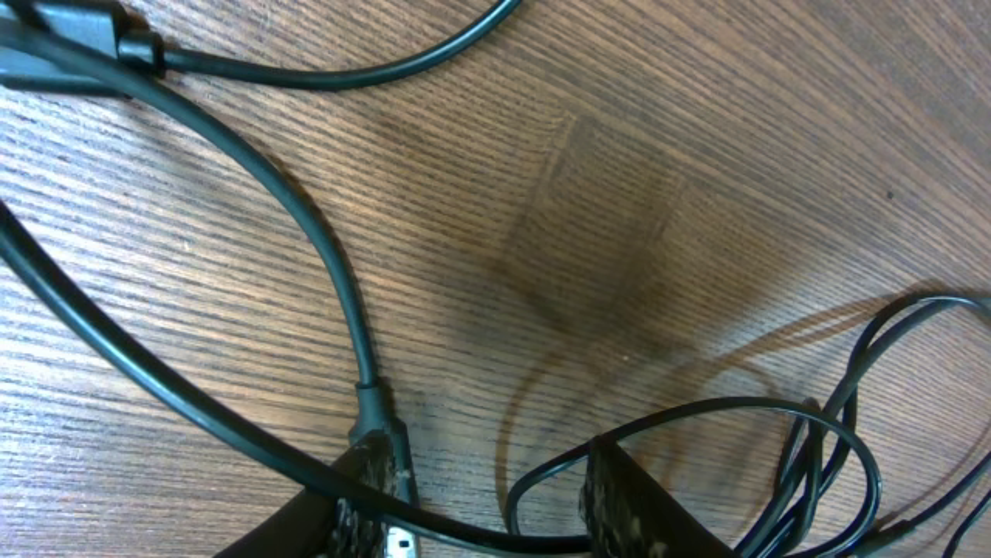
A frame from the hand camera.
What's the fingertip-to-target distance if the target is the plug at <112, 36>? 98 mm
